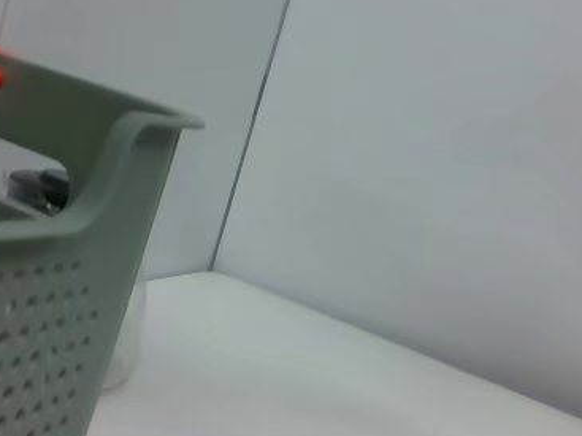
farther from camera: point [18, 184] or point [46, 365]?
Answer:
point [18, 184]
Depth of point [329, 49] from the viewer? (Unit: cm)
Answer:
93.9
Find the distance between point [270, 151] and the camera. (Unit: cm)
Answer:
96.7
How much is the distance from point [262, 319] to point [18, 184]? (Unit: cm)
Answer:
35.2
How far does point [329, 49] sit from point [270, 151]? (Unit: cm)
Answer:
11.6
